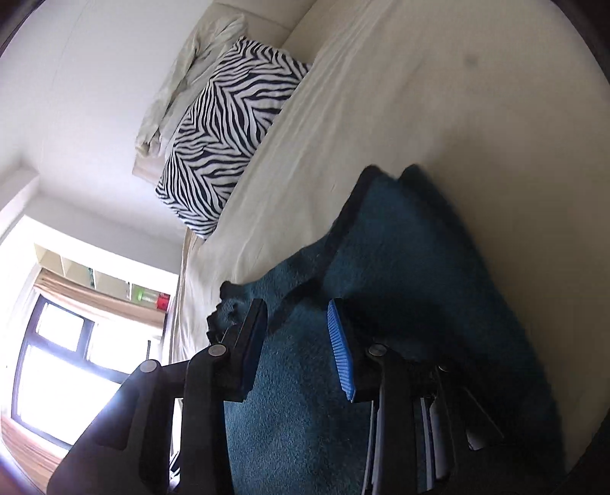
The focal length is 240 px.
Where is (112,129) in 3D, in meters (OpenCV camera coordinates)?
(-1.466, -0.915, 1.267)

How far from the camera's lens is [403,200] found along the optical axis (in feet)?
0.364

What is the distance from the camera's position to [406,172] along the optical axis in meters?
0.115

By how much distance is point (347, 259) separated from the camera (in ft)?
0.437

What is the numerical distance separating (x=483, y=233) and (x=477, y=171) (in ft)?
0.101

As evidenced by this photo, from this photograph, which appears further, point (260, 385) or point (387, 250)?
point (260, 385)

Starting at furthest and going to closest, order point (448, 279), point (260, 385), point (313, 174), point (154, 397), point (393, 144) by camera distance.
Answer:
point (313, 174), point (260, 385), point (393, 144), point (448, 279), point (154, 397)

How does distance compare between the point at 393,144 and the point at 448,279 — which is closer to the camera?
the point at 448,279

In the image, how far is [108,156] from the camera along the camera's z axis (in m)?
1.394

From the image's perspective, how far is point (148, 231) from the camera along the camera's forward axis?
1.962 m

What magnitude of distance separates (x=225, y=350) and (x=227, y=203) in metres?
0.548

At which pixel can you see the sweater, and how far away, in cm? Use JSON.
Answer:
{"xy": [400, 274], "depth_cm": 9.6}

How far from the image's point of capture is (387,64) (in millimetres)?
157

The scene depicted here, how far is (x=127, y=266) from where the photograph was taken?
171.4cm

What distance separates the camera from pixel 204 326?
15.93 inches

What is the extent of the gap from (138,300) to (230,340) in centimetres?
264.7

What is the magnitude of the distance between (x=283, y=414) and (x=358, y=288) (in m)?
0.097

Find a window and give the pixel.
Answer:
[57,365]

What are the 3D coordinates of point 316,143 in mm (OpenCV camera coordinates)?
(20, -108, 236)
